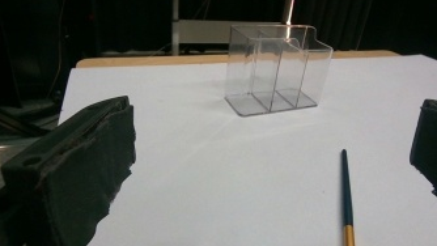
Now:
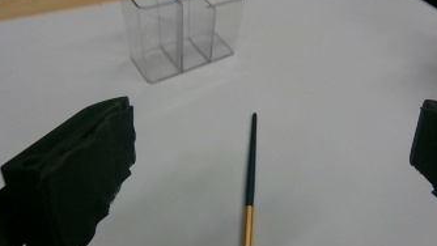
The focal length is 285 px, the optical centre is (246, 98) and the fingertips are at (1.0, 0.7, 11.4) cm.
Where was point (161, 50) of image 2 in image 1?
[252, 96]
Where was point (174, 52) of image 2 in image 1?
[264, 98]
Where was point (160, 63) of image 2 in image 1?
[251, 104]
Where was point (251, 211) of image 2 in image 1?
[351, 231]
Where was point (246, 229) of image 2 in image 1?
out of view
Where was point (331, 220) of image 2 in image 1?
out of view
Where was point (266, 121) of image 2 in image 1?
[355, 157]
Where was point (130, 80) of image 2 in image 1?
[223, 112]
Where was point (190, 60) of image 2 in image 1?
[278, 105]
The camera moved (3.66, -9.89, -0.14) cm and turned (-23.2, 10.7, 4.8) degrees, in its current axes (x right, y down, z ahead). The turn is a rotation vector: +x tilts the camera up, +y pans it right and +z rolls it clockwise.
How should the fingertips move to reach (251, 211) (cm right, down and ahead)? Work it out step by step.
Match in image 1: (351, 231)
Lens distortion: small
Without the rotation = (351, 231) rotated by (23.2, -10.7, -4.8) degrees = (292, 98)
Disparity in y = 98 - 211 = -113 px
Pixels from centre = 98 - 98 = 0 px
Depth = (focal length * move down - pixels from centre * move ahead) / disparity = (285 * (-9.89) - 0 * (-0.14)) / (-113) = (-2818.65 - 0) / (-113) = -2818.65 / (-113) = 24.9 cm
Right of the camera = (x - centre x) * depth / focal length = (251 - 246) * 24.9 / 285 = 0.4 cm
Down from the camera = (y - centre y) * depth / focal length = (211 - 98) * 24.9 / 285 = 9.9 cm
From the fingertips = (right, down, depth) - fingertips = (0.4, 9.9, 24.9) - (1.0, 0.7, 11.4) = (-0.6, 9.2, 13.5) cm
If I closed now, would that point be between the fingertips? no
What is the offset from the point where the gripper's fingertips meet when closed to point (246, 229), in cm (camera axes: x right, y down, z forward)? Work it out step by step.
Match in image 1: out of view, so can't triangulate
Estimated depth: about 24.2 cm
Right of the camera = (x - centre x) * depth / focal length = (246 - 246) * 24.2 / 285 = 0.0 cm
Down from the camera = (y - centre y) * depth / focal length = (229 - 98) * 24.2 / 285 = 11.1 cm
From the fingertips = (right, down, depth) - fingertips = (0.0, 11.1, 24.2) - (1.0, 0.7, 11.4) = (-1.0, 10.4, 12.8) cm
If I closed now, would that point be between the fingertips? no
